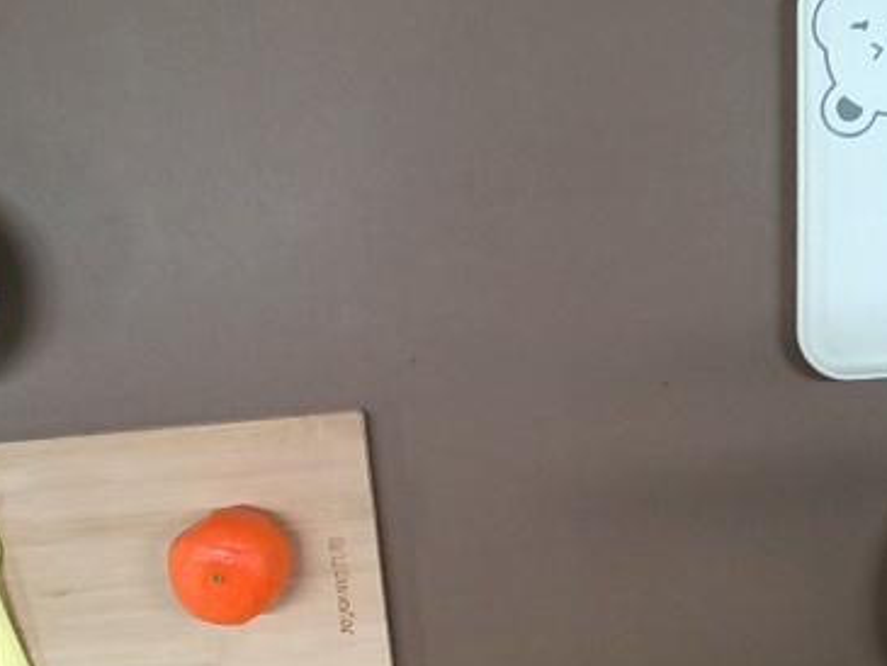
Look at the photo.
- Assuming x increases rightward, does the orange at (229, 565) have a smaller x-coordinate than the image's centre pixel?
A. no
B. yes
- B. yes
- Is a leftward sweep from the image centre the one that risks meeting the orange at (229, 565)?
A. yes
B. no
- A. yes
